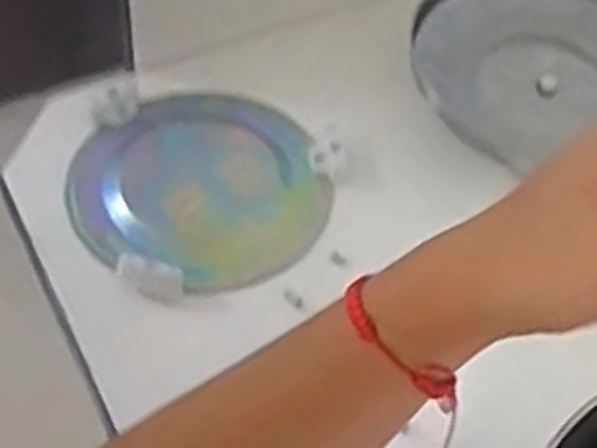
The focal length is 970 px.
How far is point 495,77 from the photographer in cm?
63.8

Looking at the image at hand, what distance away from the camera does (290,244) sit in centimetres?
55.5

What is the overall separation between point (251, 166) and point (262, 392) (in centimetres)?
24.2

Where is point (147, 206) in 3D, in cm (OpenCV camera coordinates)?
(-9.0, -1.1, 57.8)

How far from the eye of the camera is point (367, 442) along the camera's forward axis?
37.4 centimetres

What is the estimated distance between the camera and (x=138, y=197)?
58.3 centimetres

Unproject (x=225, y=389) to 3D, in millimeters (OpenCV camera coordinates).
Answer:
(-29, 66, 388)

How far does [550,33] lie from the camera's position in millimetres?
648

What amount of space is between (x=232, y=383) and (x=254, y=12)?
0.338 m

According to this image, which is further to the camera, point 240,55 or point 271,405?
point 240,55

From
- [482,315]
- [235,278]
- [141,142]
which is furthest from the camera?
[141,142]

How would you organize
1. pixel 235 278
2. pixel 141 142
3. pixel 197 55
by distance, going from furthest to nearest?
pixel 197 55, pixel 141 142, pixel 235 278

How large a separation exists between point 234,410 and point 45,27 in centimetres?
162.5

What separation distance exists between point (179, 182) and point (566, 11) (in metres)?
0.284

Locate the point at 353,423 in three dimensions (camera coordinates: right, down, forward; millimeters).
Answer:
(20, 73, 356)

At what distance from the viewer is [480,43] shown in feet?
2.099

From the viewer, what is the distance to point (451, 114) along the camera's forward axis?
63.2cm

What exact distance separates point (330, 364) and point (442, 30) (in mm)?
342

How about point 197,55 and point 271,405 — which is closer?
point 271,405

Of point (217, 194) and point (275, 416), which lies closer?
point (275, 416)

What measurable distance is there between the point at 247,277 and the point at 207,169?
0.275 ft

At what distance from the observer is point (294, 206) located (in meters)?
0.571

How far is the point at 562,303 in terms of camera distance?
0.989 feet
